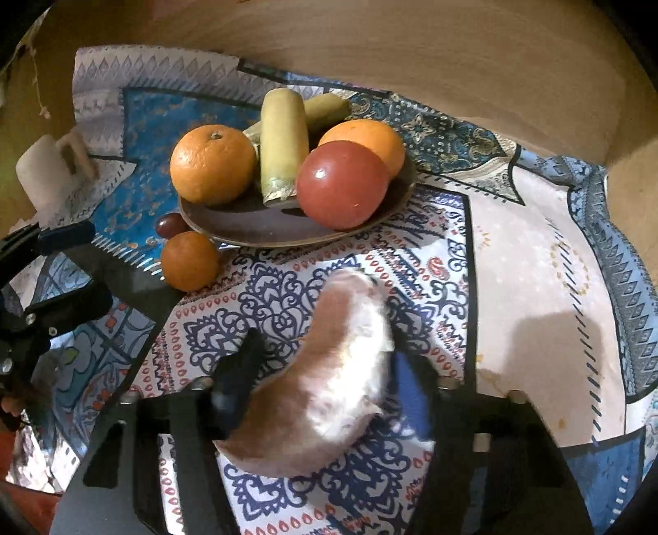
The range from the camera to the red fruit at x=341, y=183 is 0.12 m.
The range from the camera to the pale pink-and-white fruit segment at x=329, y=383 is 0.09 m.
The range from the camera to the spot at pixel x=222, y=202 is 0.17 m.
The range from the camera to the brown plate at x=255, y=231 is 0.15 m.
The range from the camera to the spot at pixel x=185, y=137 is 0.15 m.
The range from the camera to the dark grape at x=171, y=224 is 0.17 m.
